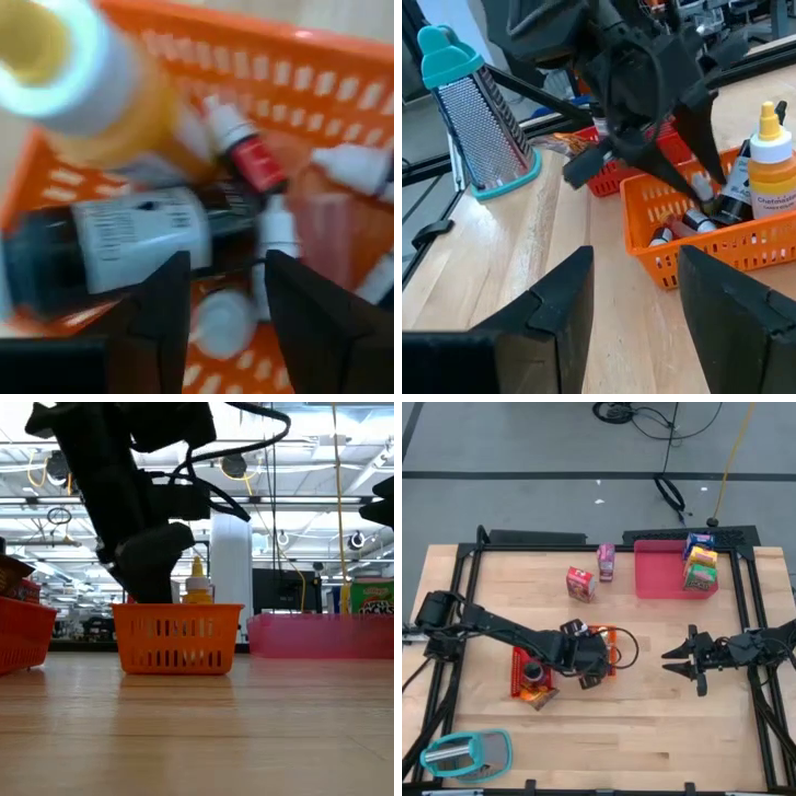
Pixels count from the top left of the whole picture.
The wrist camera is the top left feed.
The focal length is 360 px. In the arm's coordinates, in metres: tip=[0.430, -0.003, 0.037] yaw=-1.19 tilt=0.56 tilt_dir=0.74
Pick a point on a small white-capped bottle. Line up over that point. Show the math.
Small white-capped bottle: at (224, 324)
Spot straight below the gripper: (227, 262)
Error right in the picture ≈ -0.003 m
Error up in the picture ≈ -0.020 m
Picture right, in the arm's axes = (cos(yaw), sin(yaw)) = (cos(-1.19), sin(-1.19)) = (0.372, -0.928)
Picture up, in the arm's axes = (-sin(yaw), cos(yaw)) = (0.928, 0.372)
Move = error right * picture right + error up * picture up = -0.003 * (0.372, -0.928) + (-0.020) * (0.928, 0.372) = (-0.020, -0.005) m
New position = tip + move = (0.430, -0.003) + (-0.020, -0.005) = (0.410, -0.008) m
Length of the move = sqrt((-0.020)^2 + (-0.005)^2) = 0.021 m
Lined up before the move (within 0.02 m)? 0.021 >= 0.02, so no
